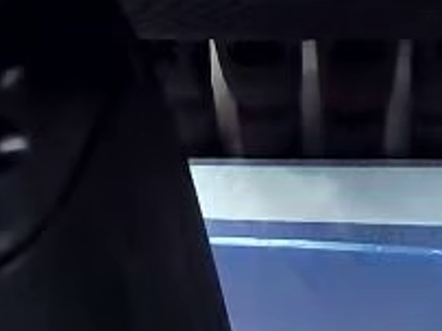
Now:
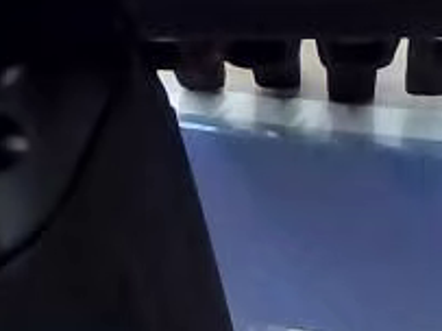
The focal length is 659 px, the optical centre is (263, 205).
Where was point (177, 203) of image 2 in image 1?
on the gripper
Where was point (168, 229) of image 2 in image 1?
on the gripper
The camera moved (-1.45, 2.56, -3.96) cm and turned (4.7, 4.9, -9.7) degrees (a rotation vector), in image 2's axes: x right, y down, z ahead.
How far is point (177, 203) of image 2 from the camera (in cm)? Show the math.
Same point in image 1: it moves with the camera, so can't triangulate
Depth: about 6.4 cm
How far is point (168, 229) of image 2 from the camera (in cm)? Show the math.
Same point in image 1: it moves with the camera, so can't triangulate
Depth: about 6.2 cm
